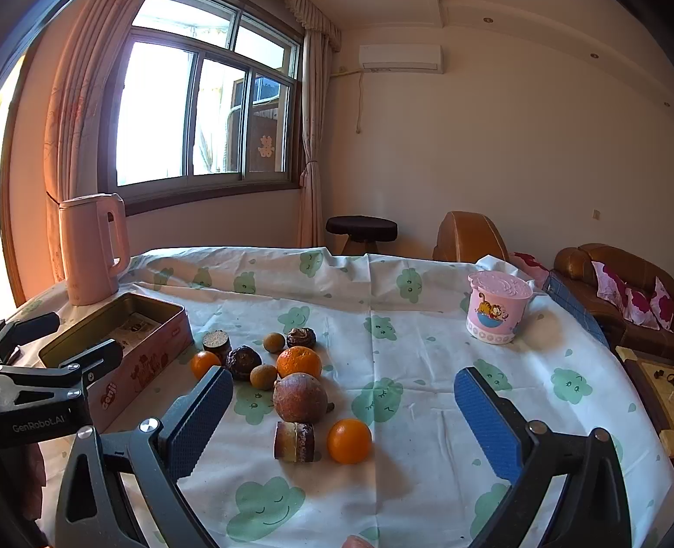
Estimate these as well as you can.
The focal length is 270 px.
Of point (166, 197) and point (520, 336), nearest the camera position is point (520, 336).
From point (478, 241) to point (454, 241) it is 5.0 inches.
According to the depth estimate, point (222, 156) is 64.1 inches from the camera.
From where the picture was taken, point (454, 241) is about 49.5 inches away.
